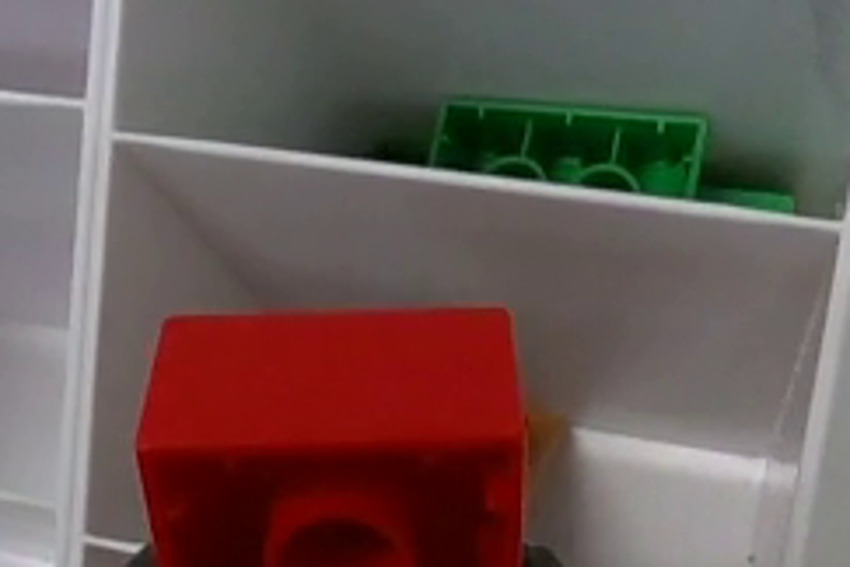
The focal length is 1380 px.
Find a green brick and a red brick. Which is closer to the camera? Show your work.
Green brick: at (568, 141), depth ≈ 24.0 cm
Red brick: at (327, 449), depth ≈ 11.0 cm
Comparison: 11.0 < 24.0
Closer: red brick
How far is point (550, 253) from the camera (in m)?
0.184
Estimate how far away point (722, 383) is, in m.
0.224
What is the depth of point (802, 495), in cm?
16.2
